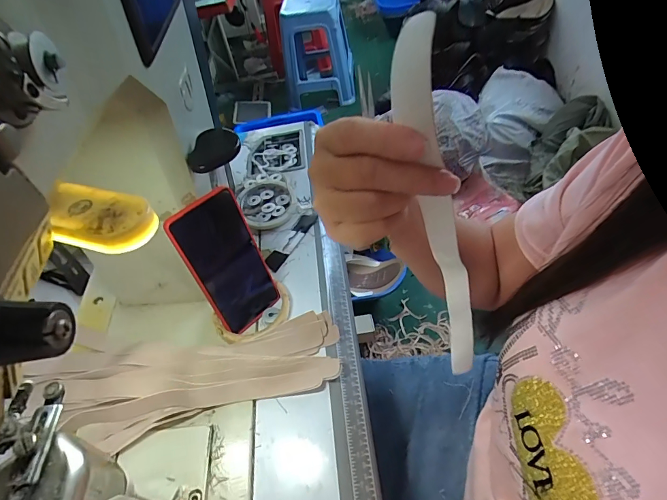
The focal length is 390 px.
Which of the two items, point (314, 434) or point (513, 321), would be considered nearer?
point (513, 321)

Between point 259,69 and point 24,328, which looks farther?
point 259,69

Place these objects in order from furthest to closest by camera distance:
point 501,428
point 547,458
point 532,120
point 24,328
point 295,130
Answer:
point 532,120
point 295,130
point 501,428
point 547,458
point 24,328

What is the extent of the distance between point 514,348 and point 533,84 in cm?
154.4

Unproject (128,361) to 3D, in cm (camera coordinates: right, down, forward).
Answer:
(-22.2, 12.1, 41.9)

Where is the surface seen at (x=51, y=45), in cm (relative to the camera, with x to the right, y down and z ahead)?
(-11.5, -8.4, 15.8)

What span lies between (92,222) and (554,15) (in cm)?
190.4

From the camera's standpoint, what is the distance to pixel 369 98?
7.622ft

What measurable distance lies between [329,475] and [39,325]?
1.026 feet

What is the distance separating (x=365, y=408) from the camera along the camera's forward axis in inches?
16.57

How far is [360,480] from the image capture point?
0.365 m

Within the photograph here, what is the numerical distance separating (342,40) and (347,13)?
0.795 metres

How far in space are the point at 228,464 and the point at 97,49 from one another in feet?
1.186

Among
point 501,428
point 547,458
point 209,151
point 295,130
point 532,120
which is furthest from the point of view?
point 532,120

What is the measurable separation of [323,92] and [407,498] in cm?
200.0

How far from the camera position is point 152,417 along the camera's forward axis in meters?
0.400

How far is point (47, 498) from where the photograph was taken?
0.201 meters

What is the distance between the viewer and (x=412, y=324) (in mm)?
1288

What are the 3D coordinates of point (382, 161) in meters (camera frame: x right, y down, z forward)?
(0.024, -0.043, 0.190)

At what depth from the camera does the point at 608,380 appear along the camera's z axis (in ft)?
0.701

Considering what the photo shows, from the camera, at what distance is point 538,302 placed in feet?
0.898

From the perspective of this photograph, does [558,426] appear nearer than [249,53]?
Yes

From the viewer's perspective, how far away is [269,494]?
356mm
